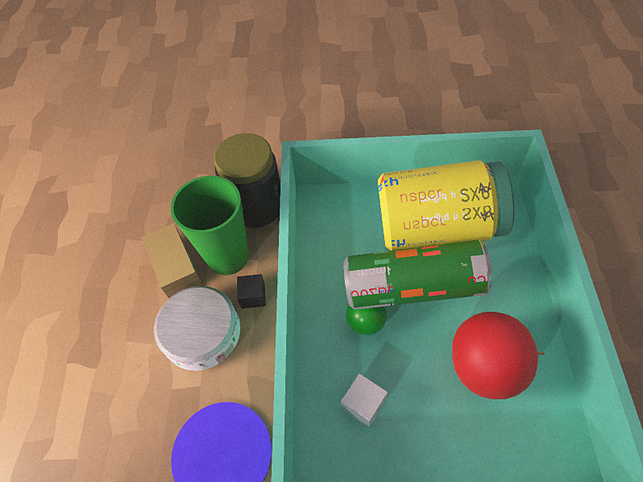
**Depth check: which is nearer the camera, the block at (170, 260) or the jar at (446, 204)? Answer in JSON.**
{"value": "jar"}

**What is the distance between the camera and the can at (197, 328)? (in cm) No need to be exact. Answer in JSON.**
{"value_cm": 51}

**Estimate the distance between the camera and point (189, 59). (in cm) No need to be exact. Answer in JSON.**
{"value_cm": 78}

**I need to know which is nearer the camera, point (255, 157) or point (587, 365). Answer in JSON.**
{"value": "point (587, 365)"}

